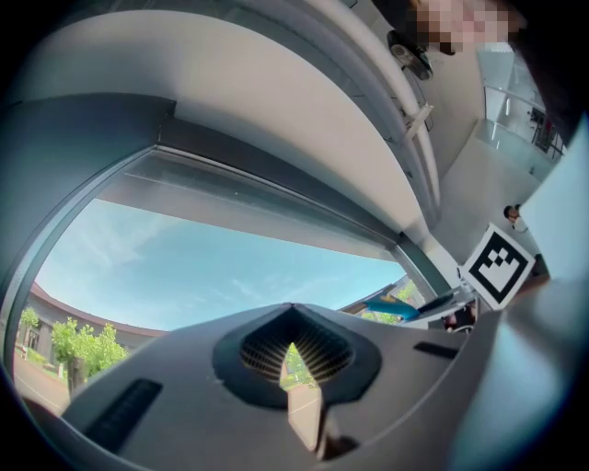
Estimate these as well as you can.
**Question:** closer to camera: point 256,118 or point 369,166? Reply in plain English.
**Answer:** Measured from the camera, the closer of point 256,118 and point 369,166 is point 256,118.

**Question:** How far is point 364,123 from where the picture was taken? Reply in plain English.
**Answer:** The distance between the camera and point 364,123 comes out to 37.9cm.

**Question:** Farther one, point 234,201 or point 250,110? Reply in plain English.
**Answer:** Between point 234,201 and point 250,110, the more distant from the lens is point 234,201.

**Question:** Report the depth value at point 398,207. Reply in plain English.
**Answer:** In this image, the depth of point 398,207 is roughly 79.7cm.

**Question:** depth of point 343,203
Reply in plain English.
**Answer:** The image puts point 343,203 at a depth of 61.1cm.

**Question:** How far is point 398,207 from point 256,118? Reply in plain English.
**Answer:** The real-world distance between point 398,207 and point 256,118 is approximately 95.7cm.

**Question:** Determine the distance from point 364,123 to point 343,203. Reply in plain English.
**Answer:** The straight-line distance between point 364,123 and point 343,203 is 34.0cm.

